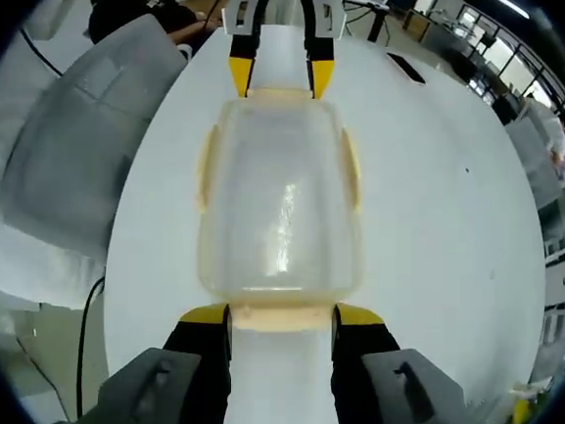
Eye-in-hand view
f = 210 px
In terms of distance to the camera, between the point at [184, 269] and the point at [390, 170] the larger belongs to the point at [390, 170].
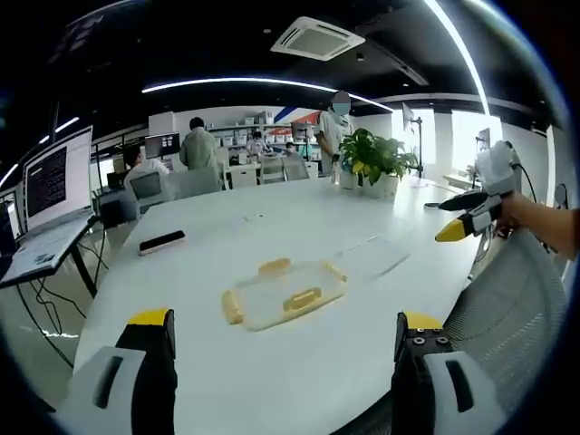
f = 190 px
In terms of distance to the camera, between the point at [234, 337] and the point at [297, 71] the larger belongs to the point at [297, 71].
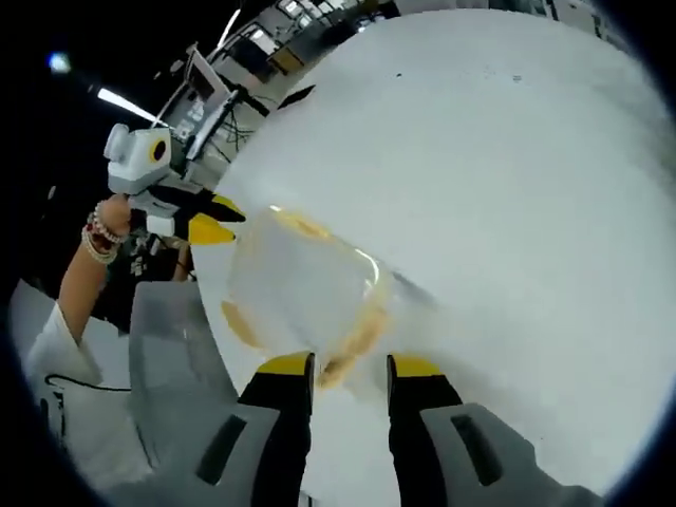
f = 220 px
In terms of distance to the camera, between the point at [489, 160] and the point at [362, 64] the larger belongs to the point at [362, 64].
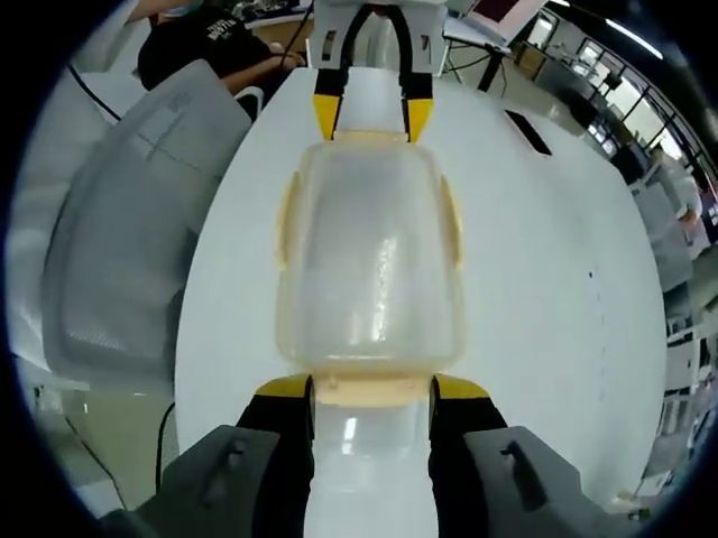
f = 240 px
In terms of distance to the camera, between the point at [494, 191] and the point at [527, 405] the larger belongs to the point at [494, 191].
